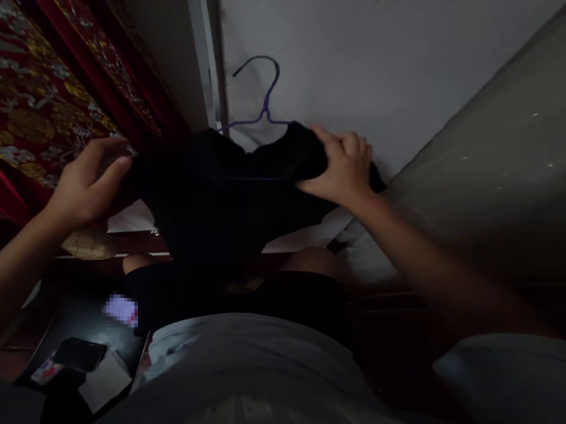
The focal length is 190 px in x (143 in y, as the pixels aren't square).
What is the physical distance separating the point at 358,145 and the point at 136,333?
31.86 inches

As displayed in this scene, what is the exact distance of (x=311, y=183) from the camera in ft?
1.162

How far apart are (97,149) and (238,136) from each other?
1.047 ft

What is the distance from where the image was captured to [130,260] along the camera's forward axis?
49.5 centimetres

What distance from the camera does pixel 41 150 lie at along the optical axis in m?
0.148

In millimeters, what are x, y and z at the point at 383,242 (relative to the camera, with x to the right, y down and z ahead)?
(136, 61, 368)

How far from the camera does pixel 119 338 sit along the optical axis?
1.374 feet

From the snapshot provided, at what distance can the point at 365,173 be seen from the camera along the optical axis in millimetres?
366

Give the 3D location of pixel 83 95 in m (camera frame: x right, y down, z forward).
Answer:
(-0.271, -0.230, 0.191)

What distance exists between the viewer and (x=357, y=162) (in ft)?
1.151

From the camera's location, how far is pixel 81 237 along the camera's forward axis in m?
0.342

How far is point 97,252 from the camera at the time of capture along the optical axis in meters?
0.404

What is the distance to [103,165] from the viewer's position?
0.165 meters

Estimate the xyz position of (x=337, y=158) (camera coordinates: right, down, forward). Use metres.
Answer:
(0.071, -0.101, 0.335)

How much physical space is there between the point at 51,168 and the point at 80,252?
433 mm
